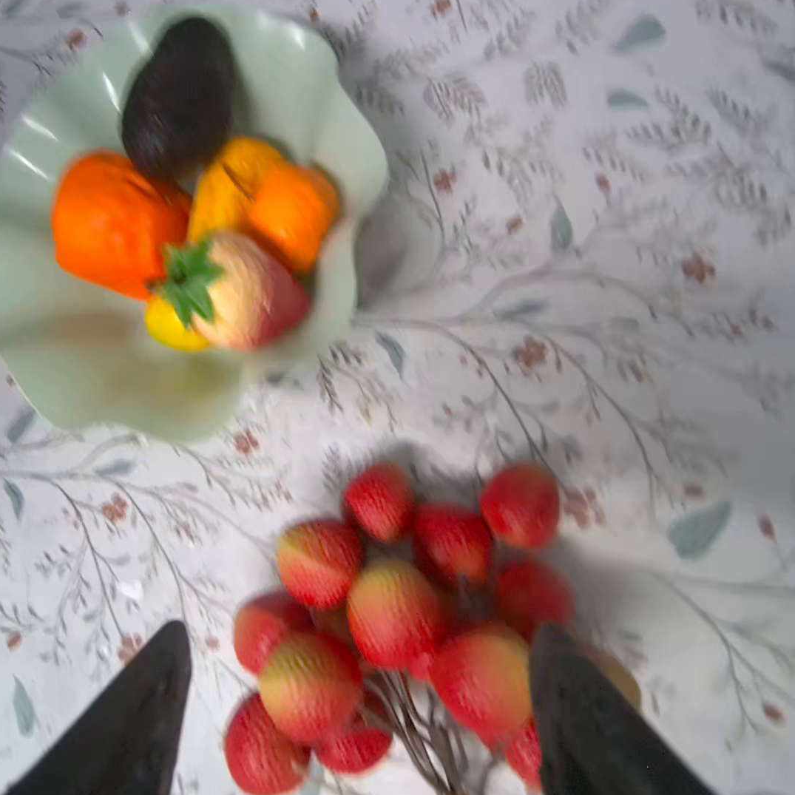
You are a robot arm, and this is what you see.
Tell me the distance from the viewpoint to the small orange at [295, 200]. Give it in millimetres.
Roughly 242 millimetres.
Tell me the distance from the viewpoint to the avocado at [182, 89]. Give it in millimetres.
Roughly 248 millimetres.
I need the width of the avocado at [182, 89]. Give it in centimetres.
Roughly 5.0 centimetres.
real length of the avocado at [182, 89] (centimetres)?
Roughly 8.1 centimetres.
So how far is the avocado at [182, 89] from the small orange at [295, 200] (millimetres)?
Roughly 78 millimetres.
